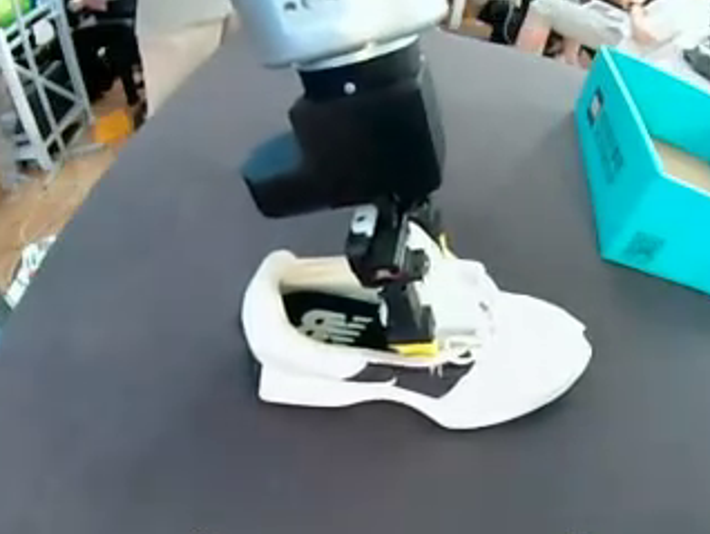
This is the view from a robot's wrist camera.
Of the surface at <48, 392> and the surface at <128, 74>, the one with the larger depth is the surface at <128, 74>.
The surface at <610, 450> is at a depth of 0.351 m.
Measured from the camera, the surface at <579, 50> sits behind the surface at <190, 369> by 1.989 m.
